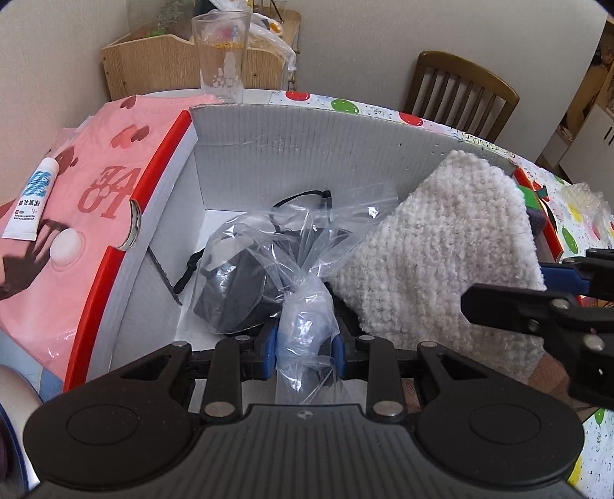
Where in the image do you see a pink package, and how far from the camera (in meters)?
(76,191), 0.239 meters

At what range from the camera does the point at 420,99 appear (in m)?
0.918

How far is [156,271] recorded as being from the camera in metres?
0.149

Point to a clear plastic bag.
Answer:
[245,276]

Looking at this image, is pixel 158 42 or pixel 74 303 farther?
pixel 158 42

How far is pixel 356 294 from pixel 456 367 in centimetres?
10.7

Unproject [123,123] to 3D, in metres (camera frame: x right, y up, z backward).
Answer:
(-0.234, 0.171, -0.289)

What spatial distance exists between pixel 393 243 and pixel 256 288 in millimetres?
85

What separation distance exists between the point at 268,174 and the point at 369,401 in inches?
7.55

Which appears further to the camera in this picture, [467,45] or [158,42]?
[467,45]

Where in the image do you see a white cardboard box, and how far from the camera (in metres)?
[307, 154], 0.204 metres

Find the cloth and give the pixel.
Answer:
(441, 250)

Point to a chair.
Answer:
[460, 83]

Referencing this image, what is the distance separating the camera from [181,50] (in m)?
0.338

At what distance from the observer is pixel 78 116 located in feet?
1.086

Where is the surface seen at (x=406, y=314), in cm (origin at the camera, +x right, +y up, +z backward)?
(5.8, -3.4, -15.5)

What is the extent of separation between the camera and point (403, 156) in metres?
0.202

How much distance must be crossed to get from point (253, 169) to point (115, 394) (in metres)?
0.191

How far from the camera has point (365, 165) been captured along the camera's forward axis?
0.690 feet

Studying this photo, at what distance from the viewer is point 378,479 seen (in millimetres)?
37

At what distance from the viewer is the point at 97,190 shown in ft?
0.774

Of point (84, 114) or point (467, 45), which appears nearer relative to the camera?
point (84, 114)

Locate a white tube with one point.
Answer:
(30,208)
